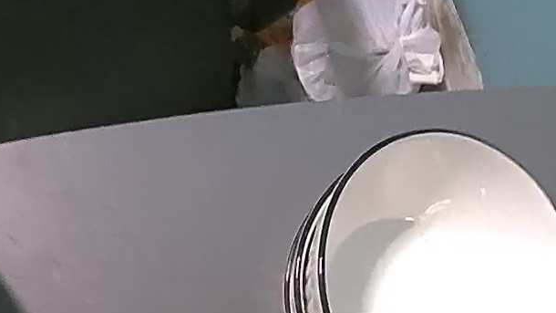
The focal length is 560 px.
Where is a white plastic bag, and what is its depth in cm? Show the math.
Location: (361, 42)
Opposite edges: (293, 45), (438, 34)
Size in the image = √((438 − 293)² + (45 − 34)²) = 145 px
Actual size ≈ 19.7 cm
Depth = focal length × actual size ÷ size in the image = 560 × 19.7 ÷ 145 = 76.1 cm
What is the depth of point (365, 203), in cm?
22.5
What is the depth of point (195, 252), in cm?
26.2
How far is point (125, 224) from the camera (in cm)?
25.8
